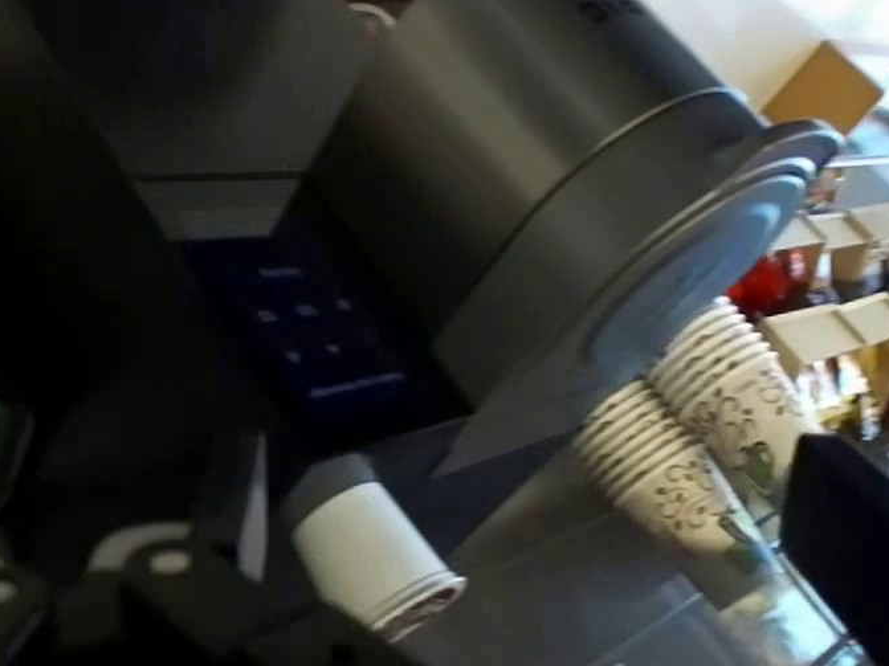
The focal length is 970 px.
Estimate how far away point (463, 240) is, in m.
0.340
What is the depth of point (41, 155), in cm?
38.0
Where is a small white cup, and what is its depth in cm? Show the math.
Location: (371, 543)
Edges: (302, 478), (420, 622)
Apparent size = sqrt((420 - 302)^2 + (622 - 478)^2) = 186 px
Physical size: about 6.2 cm
Depth = focal length * physical size / apparent size = 970 * 6.2 / 186 = 32.3 cm
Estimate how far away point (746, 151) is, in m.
0.303
